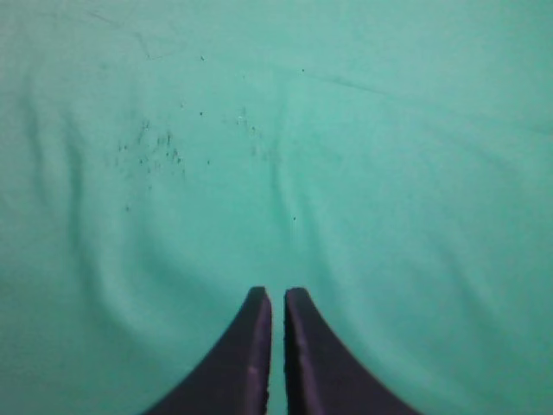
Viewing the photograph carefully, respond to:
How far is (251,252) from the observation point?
0.300 meters

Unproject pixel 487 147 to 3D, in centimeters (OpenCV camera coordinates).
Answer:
(16.9, -3.7, 34.6)

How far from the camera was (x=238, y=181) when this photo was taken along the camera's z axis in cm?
32.1

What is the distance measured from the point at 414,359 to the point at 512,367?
0.216 feet

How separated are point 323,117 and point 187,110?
11.1cm

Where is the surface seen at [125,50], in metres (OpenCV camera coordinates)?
(-0.129, -0.120, 0.362)

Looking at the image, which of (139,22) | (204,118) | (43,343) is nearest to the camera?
(43,343)

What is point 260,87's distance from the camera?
355 millimetres

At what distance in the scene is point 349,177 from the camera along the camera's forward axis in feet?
1.076

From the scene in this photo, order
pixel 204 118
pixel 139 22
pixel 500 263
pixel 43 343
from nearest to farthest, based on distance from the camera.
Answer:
1. pixel 43 343
2. pixel 500 263
3. pixel 204 118
4. pixel 139 22

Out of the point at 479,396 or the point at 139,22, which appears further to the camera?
the point at 139,22

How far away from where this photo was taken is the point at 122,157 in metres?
0.323

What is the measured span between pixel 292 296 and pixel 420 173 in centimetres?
25.3

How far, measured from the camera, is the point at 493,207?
32.5 centimetres

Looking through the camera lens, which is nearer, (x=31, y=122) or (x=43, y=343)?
(x=43, y=343)

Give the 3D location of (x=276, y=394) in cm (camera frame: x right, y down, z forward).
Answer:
(-0.2, 12.6, 26.5)

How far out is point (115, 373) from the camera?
0.866ft

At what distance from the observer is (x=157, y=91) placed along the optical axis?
1.142 feet

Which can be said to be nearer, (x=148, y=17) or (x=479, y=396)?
(x=479, y=396)

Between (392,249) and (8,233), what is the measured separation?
270 millimetres

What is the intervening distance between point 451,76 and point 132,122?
272mm

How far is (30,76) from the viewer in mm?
347

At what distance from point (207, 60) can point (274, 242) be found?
0.170 m
